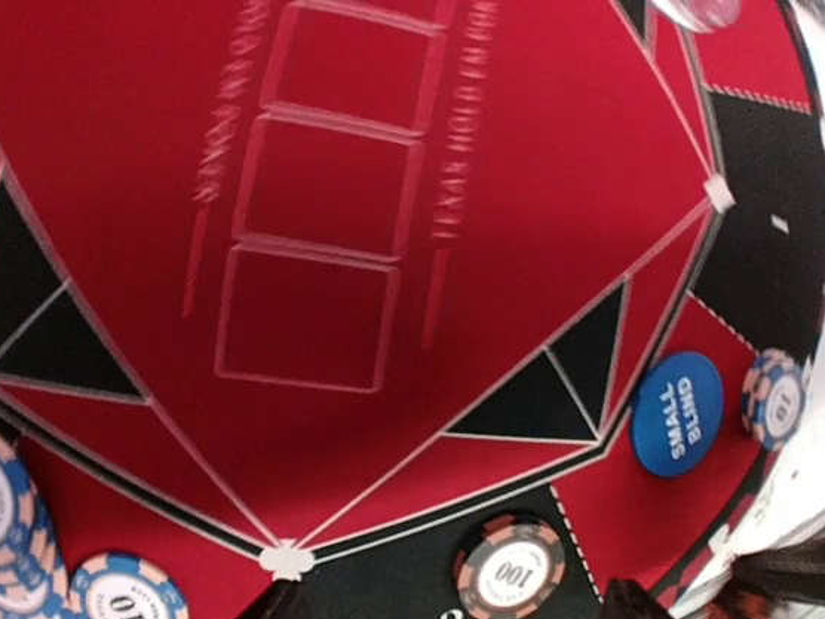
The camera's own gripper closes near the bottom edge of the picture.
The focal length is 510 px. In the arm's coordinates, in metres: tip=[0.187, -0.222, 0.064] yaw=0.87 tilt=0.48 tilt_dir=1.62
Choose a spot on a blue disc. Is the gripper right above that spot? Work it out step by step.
Blue disc: pixel (680, 400)
Spot straight below the gripper: (388, 500)
Gap right in the image: about 0.110 m
Gap up in the image: about 0.022 m
Image right, in the arm's axes = (cos(yaw), sin(yaw)) = (cos(0.87), sin(0.87)) = (0.645, 0.764)
Image up, in the arm's axes = (-sin(yaw), cos(yaw)) = (-0.764, 0.645)
Move = gap right * image right + gap up * image up = 0.110 * (0.645, 0.764) + 0.022 * (-0.764, 0.645) = (0.054, 0.098) m
New position = tip + move = (0.187, -0.222) + (0.054, 0.098) = (0.241, -0.124) m
Length of the move = sqrt(0.054^2 + 0.098^2) = 0.112 m
Lined up (within 0.02 m)? 0.112 >= 0.02, so no
